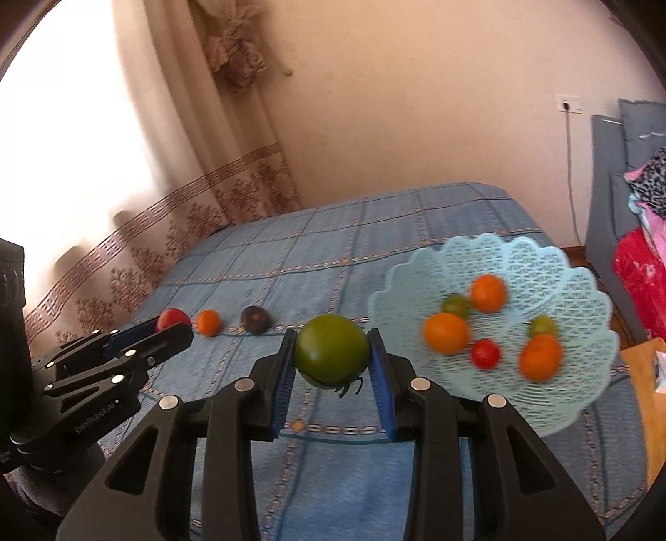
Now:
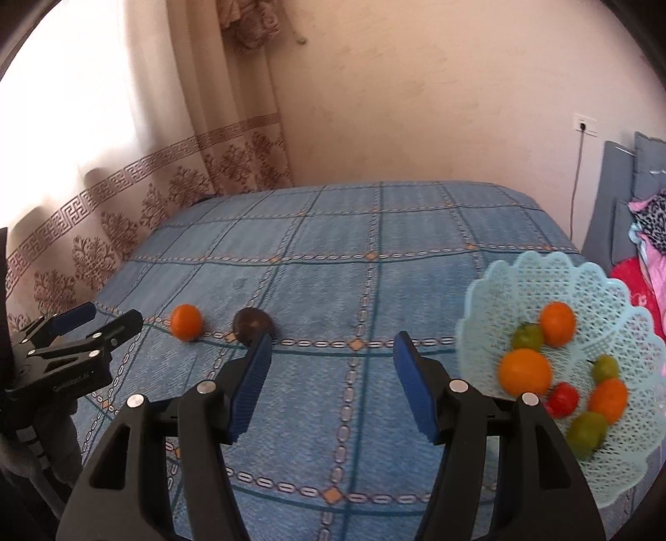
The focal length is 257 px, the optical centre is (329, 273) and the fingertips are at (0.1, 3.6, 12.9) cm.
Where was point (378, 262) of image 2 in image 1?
[351, 265]
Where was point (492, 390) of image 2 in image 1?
[418, 350]
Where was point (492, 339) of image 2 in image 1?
[420, 310]
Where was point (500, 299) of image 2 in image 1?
[429, 278]
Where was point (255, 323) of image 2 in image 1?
[256, 316]
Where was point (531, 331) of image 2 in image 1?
[455, 300]
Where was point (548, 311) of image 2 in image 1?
[477, 283]
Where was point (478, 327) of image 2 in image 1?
[402, 301]
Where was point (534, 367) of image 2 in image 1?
[452, 327]
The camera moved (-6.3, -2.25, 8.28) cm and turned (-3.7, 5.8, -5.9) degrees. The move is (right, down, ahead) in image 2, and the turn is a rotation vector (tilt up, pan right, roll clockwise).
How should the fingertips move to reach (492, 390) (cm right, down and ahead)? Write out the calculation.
Same point in image 1: (418, 350)
Lens distortion: too large to triangulate
Estimated depth ~ 13.0 cm
Right of the camera ~ 10.6 cm
Down from the camera ~ 7.6 cm
Offset = (right, down, depth) - fingertips = (10.6, 7.6, 13.0) - (0.1, 3.6, 12.9) = (10.5, 4.0, 0.1) cm
Would the fingertips close on that exact spot? no
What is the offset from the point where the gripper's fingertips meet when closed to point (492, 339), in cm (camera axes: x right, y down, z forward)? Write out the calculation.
Same point in image 1: (420, 310)
Lens distortion: too large to triangulate
Estimated depth ~ 15.7 cm
Right of the camera ~ 12.0 cm
Down from the camera ~ 4.9 cm
Offset = (right, down, depth) - fingertips = (12.0, 4.9, 15.7) - (0.1, 3.6, 12.9) = (11.9, 1.3, 2.8) cm
Would the fingertips close on that exact spot? no
